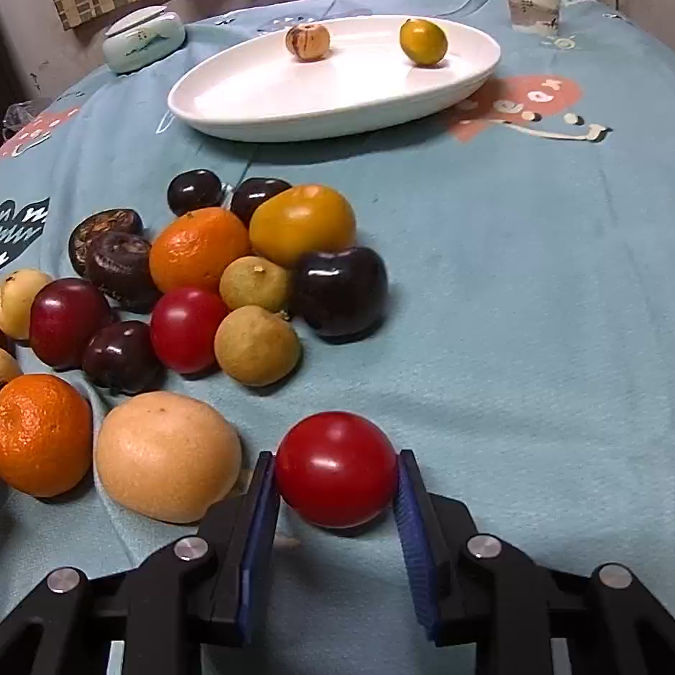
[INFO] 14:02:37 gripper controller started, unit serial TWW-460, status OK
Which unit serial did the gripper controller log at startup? TWW-460
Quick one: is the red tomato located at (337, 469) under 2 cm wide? No.
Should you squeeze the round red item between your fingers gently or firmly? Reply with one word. Gently
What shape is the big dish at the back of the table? Oval
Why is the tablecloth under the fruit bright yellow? The tablecloth isn't yellow; it's a bluish colour with printed designs.
